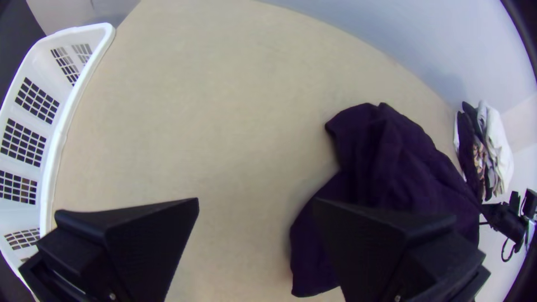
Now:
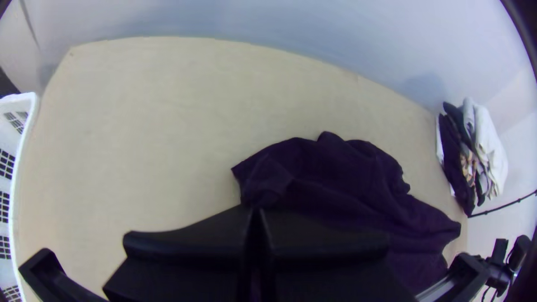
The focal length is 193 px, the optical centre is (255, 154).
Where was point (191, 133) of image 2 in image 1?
[287, 70]
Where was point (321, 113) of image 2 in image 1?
[373, 81]
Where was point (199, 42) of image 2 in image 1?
[283, 11]
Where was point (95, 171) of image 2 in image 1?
[197, 84]
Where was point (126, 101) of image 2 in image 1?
[227, 38]
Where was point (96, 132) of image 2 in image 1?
[197, 55]
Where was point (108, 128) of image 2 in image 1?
[211, 54]
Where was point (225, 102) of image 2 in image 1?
[309, 56]
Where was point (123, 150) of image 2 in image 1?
[228, 71]
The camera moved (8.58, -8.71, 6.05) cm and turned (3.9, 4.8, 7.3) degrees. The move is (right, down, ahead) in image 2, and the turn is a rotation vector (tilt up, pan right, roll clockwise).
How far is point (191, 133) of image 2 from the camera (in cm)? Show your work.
In image 1: (287, 70)
Lens distortion: too large to triangulate
Depth by eye ≈ 22.0 cm
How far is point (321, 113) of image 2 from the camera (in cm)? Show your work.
In image 1: (373, 81)
Lens distortion: too large to triangulate
Depth by eye ≈ 27.6 cm
